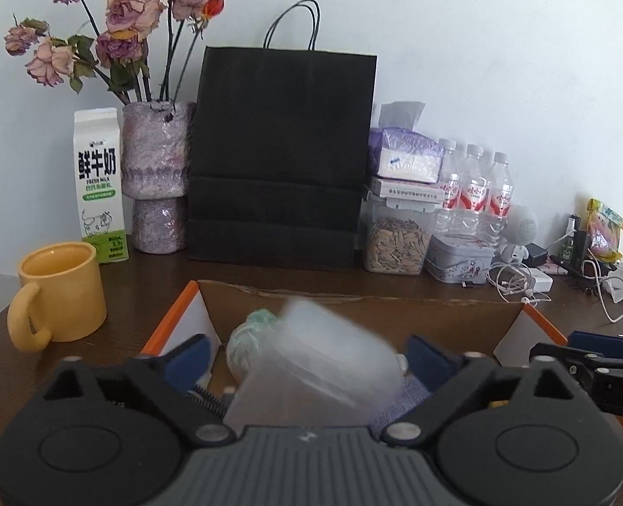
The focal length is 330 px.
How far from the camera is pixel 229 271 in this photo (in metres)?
0.468

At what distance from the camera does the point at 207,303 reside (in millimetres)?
277

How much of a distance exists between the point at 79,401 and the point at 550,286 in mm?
662

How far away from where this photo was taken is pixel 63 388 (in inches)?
2.68

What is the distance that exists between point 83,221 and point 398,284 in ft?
1.569

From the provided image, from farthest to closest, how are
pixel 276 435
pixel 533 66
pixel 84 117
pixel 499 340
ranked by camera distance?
pixel 533 66
pixel 84 117
pixel 499 340
pixel 276 435

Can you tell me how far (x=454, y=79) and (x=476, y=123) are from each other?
0.306ft

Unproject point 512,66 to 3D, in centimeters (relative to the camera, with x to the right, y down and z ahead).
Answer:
(40.9, -38.0, 49.3)

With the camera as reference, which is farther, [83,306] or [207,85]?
[207,85]

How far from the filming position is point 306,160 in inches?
17.63

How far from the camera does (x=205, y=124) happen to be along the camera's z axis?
0.428m

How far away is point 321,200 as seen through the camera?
0.466 meters

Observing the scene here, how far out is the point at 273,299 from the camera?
276 mm

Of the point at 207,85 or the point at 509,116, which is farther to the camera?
the point at 509,116

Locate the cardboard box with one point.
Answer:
(355, 315)

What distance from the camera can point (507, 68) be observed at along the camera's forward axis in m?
0.494

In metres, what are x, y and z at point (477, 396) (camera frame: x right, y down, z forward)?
(0.045, 0.038, 0.073)

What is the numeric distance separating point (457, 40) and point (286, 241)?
49.8 centimetres
